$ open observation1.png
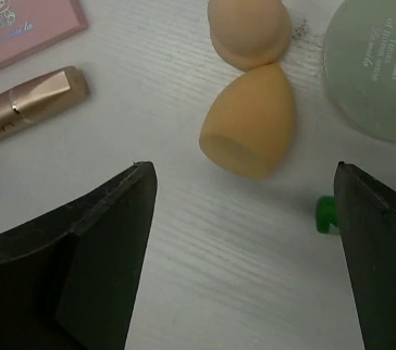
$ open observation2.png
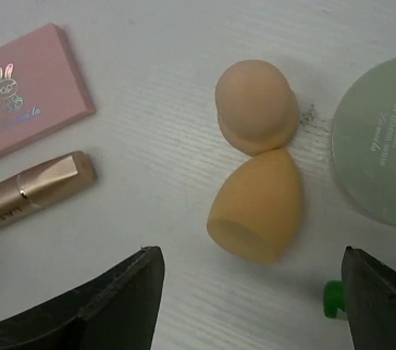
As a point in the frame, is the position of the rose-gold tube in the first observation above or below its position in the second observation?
above
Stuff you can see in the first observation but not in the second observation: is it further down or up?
down
